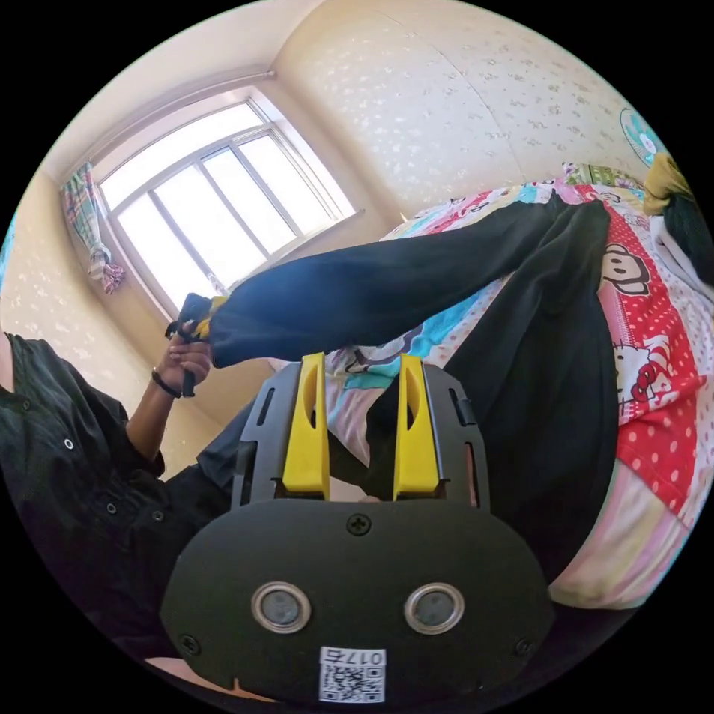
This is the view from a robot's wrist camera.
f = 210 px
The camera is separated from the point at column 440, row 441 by 7.0 cm.
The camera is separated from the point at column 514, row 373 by 14.9 cm.
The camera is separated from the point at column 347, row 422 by 25.1 cm.
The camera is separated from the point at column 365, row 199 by 168.0 cm.
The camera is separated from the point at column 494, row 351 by 17.3 cm.
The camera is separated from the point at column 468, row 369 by 17.5 cm.
